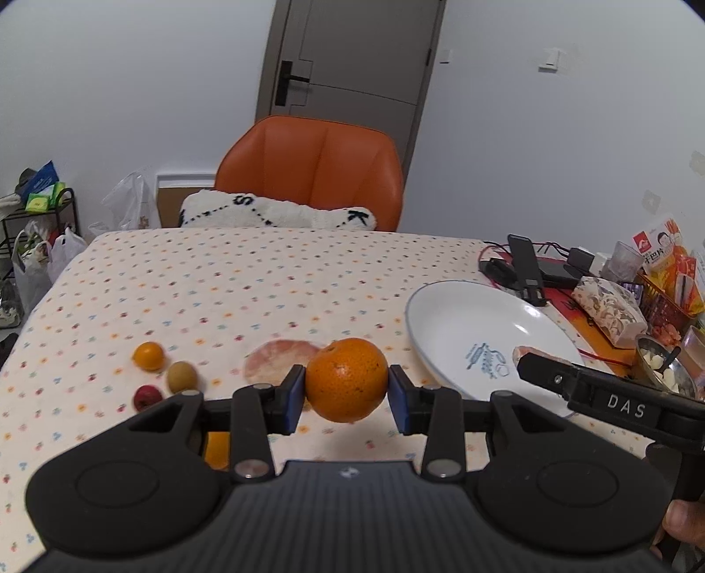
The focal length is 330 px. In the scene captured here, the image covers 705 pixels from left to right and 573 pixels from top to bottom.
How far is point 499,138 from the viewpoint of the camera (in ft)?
3.636

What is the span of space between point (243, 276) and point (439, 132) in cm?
148.6

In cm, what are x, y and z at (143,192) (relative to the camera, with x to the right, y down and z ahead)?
(-93.0, -46.2, 122.6)

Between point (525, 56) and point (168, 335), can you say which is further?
point (525, 56)

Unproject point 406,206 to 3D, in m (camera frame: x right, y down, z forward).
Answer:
(0.333, -0.508, 1.820)

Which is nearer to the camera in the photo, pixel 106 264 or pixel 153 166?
pixel 106 264

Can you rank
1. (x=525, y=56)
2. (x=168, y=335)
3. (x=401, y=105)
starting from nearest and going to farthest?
(x=168, y=335) < (x=525, y=56) < (x=401, y=105)

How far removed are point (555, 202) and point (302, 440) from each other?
1080 mm

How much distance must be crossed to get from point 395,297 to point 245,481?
34.2 centimetres

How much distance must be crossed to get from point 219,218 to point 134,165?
1107 mm

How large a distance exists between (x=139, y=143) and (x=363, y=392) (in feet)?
5.625

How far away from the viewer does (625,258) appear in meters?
0.477

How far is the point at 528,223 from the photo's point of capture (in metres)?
1.027

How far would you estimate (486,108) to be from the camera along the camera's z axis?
1.146m

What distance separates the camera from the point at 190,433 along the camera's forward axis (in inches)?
2.83

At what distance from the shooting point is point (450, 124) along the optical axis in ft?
4.538

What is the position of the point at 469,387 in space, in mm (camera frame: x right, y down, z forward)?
(109, 84, 274)

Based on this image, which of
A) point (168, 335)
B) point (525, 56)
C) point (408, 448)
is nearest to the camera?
point (408, 448)

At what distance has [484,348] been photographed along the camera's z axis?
325mm

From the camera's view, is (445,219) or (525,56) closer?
(525,56)

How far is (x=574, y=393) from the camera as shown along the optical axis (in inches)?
5.10

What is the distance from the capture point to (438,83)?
142.3 centimetres

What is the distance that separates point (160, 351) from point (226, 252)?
0.207m
